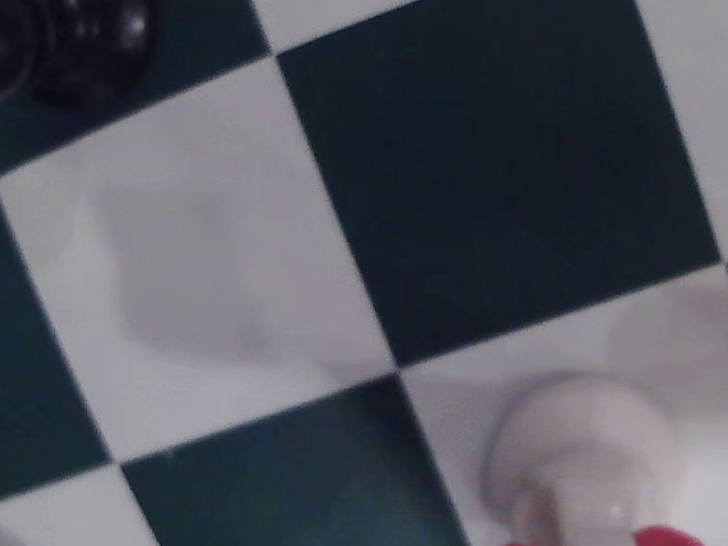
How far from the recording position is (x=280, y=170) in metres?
0.125

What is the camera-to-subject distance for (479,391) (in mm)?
128

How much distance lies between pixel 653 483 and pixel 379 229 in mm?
40

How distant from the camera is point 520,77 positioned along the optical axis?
0.118 metres

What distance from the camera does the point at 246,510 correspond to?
136 mm

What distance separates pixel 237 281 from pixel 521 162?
3.4 cm

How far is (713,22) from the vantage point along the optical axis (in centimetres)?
11.4

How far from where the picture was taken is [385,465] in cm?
13.2

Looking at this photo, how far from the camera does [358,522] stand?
134 mm

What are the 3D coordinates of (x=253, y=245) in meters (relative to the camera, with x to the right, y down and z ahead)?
(-0.012, -0.003, 0.127)

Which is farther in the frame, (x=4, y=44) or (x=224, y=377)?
(x=224, y=377)

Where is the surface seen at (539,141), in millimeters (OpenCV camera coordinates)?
(18, -14, 120)

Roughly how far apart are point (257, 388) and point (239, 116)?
0.102 feet

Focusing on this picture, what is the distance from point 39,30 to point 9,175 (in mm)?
32

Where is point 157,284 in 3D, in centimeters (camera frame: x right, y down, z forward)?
(-2.4, 0.1, 13.0)

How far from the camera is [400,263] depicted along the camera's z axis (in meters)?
0.125

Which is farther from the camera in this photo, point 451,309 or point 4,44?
point 451,309

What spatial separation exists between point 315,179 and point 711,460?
5.5cm

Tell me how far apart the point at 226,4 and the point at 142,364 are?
0.043 metres

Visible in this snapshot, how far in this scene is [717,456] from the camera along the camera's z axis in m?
0.126

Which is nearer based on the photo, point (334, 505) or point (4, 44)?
point (4, 44)
